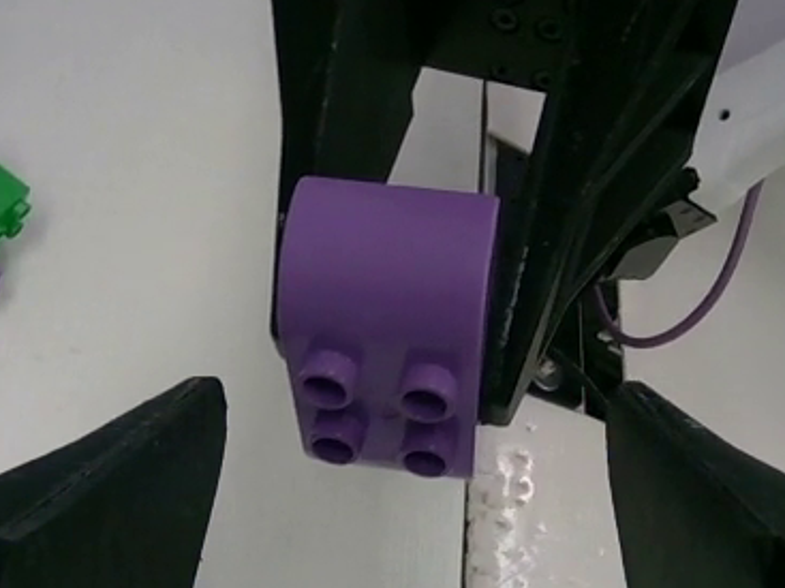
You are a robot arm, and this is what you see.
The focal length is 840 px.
width of the brick in scene ... 3.3 centimeters
the brick depth (from camera) ... 12.7 centimeters
